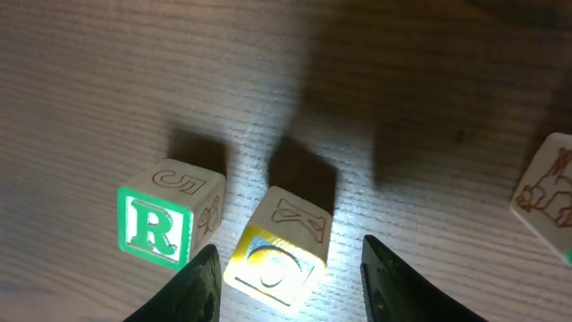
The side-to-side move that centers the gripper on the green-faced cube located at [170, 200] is four centimetres left.
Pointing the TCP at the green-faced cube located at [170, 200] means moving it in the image up.
